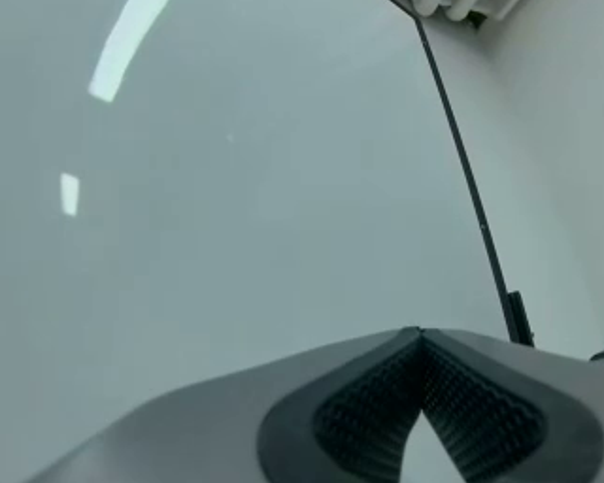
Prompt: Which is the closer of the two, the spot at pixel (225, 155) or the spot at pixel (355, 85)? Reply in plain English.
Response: The spot at pixel (225, 155), I think.

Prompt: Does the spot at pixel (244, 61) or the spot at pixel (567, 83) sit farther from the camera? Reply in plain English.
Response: The spot at pixel (567, 83) is farther.

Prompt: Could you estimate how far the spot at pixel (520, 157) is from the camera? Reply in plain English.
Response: I'd say 0.904 metres.

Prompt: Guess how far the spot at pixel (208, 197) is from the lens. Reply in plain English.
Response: I'd estimate 0.203 metres.

